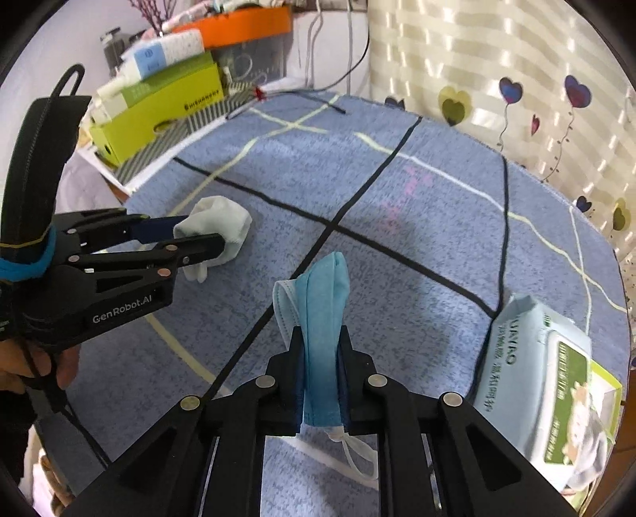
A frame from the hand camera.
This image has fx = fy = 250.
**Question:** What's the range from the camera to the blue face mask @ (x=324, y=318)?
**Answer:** Roughly 10.6 centimeters.

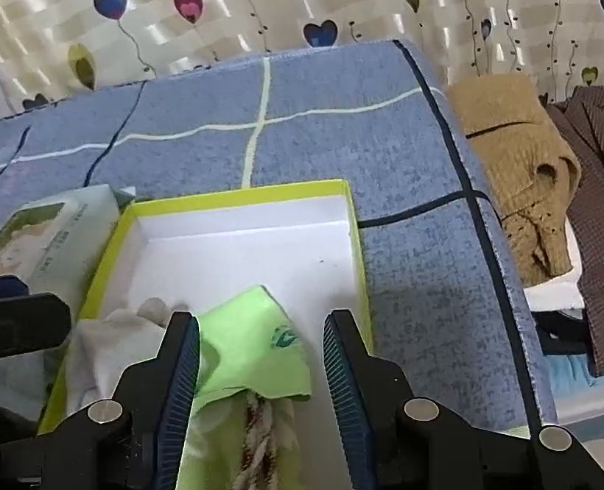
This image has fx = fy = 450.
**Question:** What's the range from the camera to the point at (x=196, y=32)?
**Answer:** Roughly 58.8 centimeters.

